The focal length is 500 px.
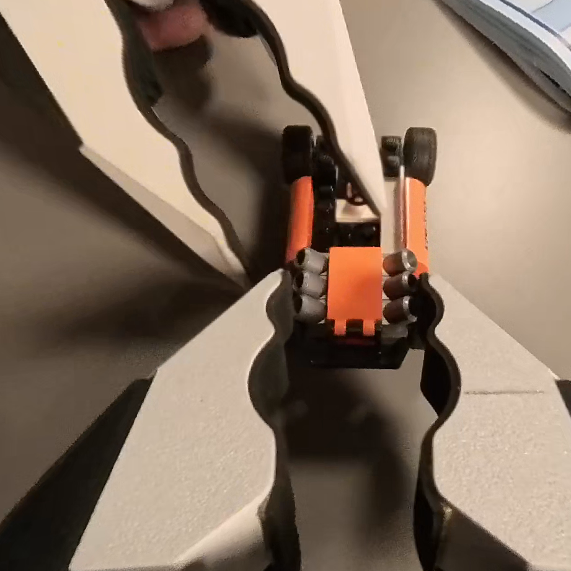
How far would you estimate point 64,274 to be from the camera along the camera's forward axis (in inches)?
7.54

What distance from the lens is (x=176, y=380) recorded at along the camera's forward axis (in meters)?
0.098

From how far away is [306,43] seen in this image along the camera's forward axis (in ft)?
0.483

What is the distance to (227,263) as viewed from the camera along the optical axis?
16.4cm

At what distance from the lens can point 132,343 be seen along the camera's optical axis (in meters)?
0.176

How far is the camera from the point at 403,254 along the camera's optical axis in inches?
5.76

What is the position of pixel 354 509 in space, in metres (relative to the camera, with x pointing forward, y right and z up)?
(0.142, 0.021, -0.067)

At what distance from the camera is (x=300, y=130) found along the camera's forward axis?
0.182 m

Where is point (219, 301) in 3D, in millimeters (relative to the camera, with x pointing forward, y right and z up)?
(179, -21, -6)

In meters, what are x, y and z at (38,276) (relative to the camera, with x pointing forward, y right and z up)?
(0.193, -0.085, 0.002)

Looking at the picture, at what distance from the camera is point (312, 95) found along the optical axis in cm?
15.0

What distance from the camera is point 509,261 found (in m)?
0.172

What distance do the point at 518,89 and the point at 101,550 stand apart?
0.221m
